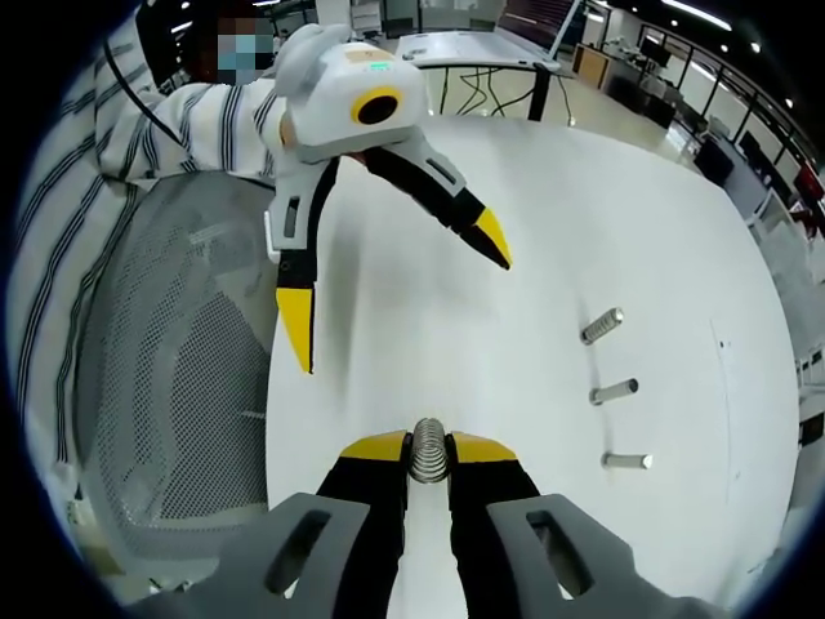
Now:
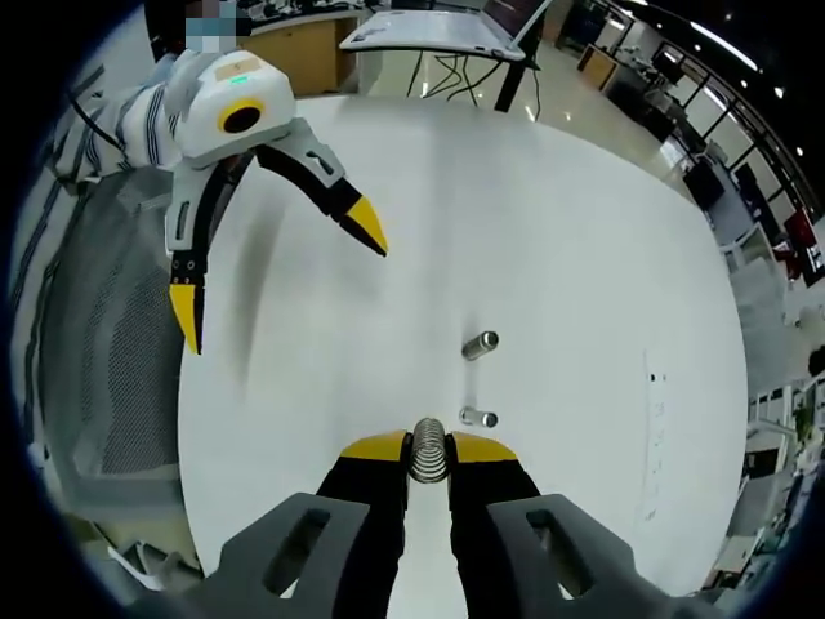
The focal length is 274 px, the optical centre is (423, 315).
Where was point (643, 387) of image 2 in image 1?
[716, 354]
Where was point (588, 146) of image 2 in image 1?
[620, 145]
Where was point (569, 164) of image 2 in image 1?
[612, 163]
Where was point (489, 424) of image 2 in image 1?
[632, 390]
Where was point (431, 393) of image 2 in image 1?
[563, 381]
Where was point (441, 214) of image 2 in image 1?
[529, 217]
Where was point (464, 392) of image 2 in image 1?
[590, 374]
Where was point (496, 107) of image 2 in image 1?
[530, 117]
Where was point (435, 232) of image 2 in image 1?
[529, 233]
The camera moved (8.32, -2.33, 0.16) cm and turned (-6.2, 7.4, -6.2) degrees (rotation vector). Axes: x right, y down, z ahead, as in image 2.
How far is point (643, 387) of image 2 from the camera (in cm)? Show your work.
Match in image 1: (716, 354)
Lens distortion: too large to triangulate
Depth ≈ 26.6 cm
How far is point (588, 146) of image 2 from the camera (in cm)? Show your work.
Match in image 1: (620, 145)
Lens distortion: too large to triangulate
Depth ≈ 42.1 cm
